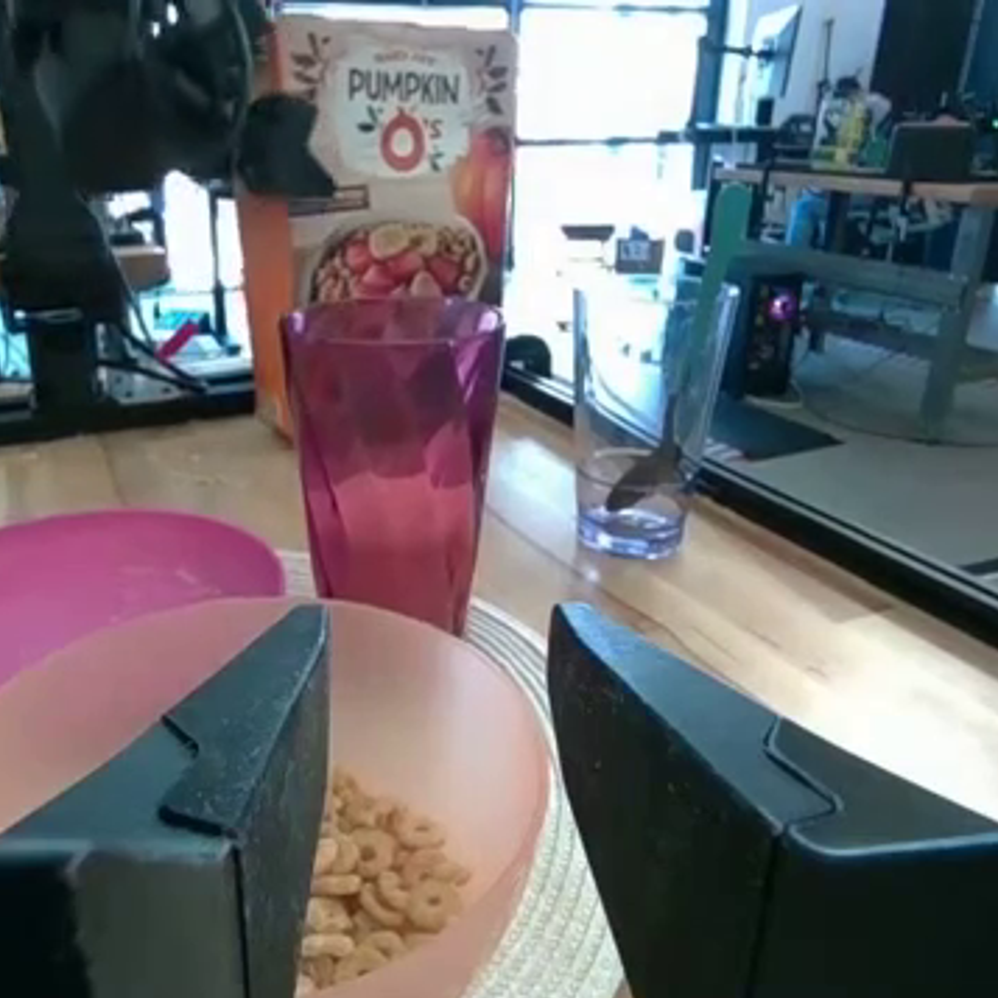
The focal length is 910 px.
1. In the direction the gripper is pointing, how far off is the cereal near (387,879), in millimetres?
112 mm
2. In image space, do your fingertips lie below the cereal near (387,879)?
no
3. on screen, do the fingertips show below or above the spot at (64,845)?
above
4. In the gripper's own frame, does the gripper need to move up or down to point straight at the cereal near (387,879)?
down
